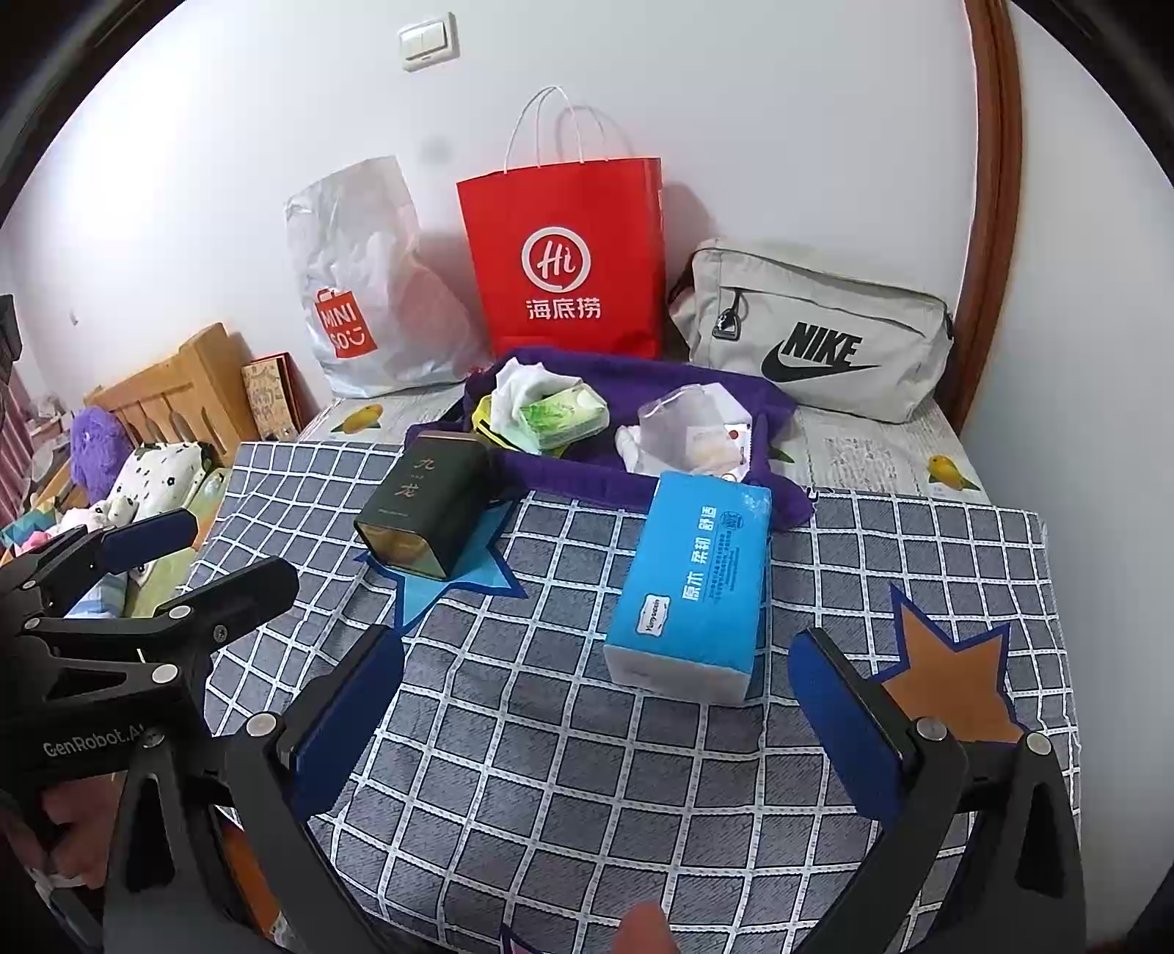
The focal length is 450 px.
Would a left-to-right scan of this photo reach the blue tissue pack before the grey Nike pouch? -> Yes.
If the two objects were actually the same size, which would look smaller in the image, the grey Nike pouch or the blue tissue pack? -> The grey Nike pouch.
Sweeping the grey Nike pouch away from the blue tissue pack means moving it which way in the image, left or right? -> Right.
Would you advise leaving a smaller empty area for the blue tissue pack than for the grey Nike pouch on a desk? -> Yes.
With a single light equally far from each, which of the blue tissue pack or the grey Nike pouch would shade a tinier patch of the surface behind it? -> The blue tissue pack.
